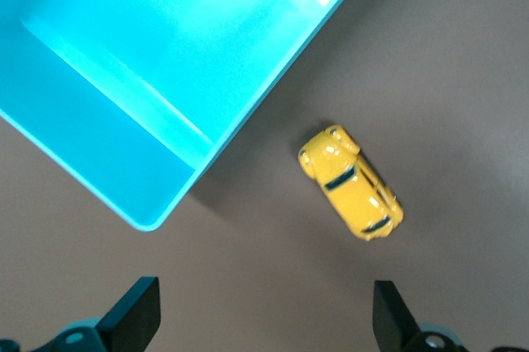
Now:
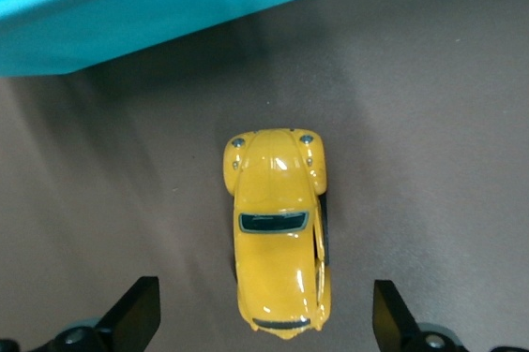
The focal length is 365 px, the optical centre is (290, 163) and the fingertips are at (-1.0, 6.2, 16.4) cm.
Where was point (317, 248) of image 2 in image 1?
[370, 179]
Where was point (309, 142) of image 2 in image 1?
[335, 132]
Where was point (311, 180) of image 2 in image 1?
[347, 149]
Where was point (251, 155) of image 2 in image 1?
[312, 154]
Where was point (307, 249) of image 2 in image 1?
[364, 183]
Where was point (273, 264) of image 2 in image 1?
[353, 199]
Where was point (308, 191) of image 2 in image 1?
[348, 155]
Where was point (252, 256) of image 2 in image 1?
[341, 200]
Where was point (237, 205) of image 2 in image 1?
[320, 182]
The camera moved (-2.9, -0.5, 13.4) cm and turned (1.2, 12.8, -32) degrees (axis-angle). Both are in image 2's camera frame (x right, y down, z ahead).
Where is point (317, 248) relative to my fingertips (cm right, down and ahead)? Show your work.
Match in image 1: (370, 179)
Lens distortion: small
Without the rotation = (370, 179) rotated by (-1.2, -12.8, 32) degrees = (269, 203)
Shift in x = 269 − 317 = -48 px
Pixels from centre = 269 − 290 = -21 px
Depth = (focal length × move right − pixels from centre × move ahead) / shift = (365 × (-2.9) − (-21) × 13.4) / (-48) = (-1058.5 − (-281.4)) / (-48) = -777.1 / (-48) = 16.2 cm
Right of the camera = (x − centre x) × depth / focal length = (317 − 290) × 16.2 / 365 = 1.2 cm
Down from the camera = (y − centre y) × depth / focal length = (248 − 163) × 16.2 / 365 = 3.8 cm
From the fingertips = (right, down, depth) − fingertips = (1.2, 3.8, 16.2) − (-1.0, 6.2, 16.4) = (2.2, -2.4, -0.2) cm
Would the fingertips close on that exact spot? no
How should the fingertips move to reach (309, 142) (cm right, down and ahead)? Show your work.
Match in image 1: (335, 132)
Lens distortion: small
Without the rotation = (335, 132) rotated by (-1.2, -12.8, 32) degrees = (265, 146)
Shift in x = 265 − 309 = -44 px
Pixels from centre = 265 − 290 = -25 px
Depth = (focal length × move right − pixels from centre × move ahead) / shift = (365 × (-2.9) − (-25) × 13.4) / (-44) = (-1058.5 − (-335)) / (-44) = -723.5 / (-44) = 16.4 cm
Right of the camera = (x − centre x) × depth / focal length = (309 − 290) × 16.4 / 365 = 0.9 cm
Down from the camera = (y − centre y) × depth / focal length = (142 − 163) × 16.4 / 365 = -0.9 cm
From the fingertips = (right, down, depth) − fingertips = (0.9, -0.9, 16.4) − (-1.0, 6.2, 16.4) = (1.9, -7.1, 0.0) cm
Would the fingertips close on that exact spot? no
